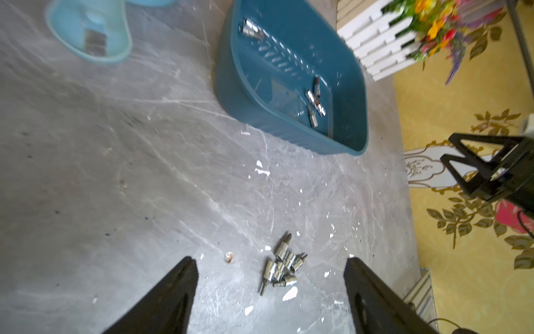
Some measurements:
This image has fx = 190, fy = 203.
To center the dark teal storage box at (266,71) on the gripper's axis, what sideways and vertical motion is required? 3 mm left and 76 mm up
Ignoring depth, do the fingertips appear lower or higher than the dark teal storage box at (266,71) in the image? lower
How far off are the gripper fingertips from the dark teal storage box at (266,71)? 238 mm
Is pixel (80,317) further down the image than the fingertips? yes
